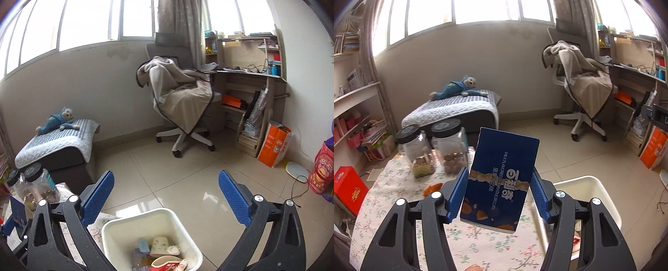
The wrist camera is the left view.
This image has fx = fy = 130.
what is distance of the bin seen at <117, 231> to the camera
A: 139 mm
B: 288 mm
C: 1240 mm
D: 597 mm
B
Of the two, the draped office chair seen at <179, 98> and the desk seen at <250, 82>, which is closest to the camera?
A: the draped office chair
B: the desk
A
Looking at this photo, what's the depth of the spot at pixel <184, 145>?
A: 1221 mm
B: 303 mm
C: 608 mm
A
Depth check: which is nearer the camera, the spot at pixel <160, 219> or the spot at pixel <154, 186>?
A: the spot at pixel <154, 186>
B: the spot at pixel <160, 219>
B
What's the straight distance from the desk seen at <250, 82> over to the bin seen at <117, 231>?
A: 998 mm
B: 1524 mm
B
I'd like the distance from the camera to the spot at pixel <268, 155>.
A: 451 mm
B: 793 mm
B
